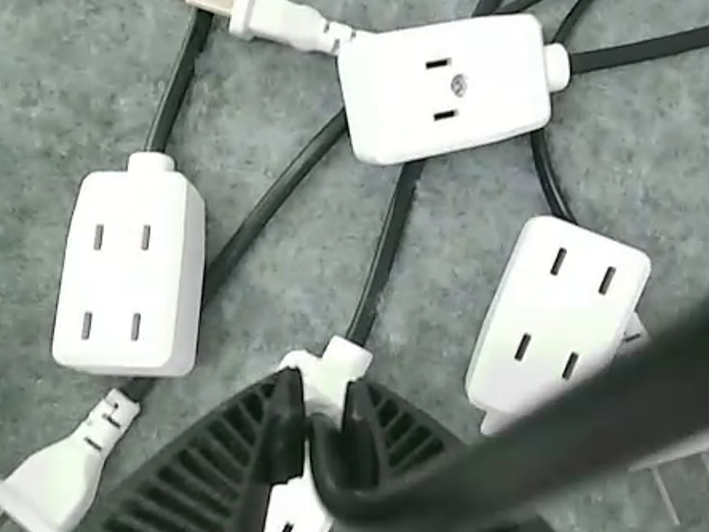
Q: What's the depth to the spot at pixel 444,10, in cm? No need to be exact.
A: 20 cm
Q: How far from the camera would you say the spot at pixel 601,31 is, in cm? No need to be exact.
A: 20 cm
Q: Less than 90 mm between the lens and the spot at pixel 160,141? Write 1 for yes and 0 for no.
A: 0
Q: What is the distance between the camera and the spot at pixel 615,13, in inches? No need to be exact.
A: 8 in
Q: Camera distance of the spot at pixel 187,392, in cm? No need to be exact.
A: 19 cm
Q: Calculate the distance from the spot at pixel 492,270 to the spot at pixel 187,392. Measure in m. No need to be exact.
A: 0.09 m
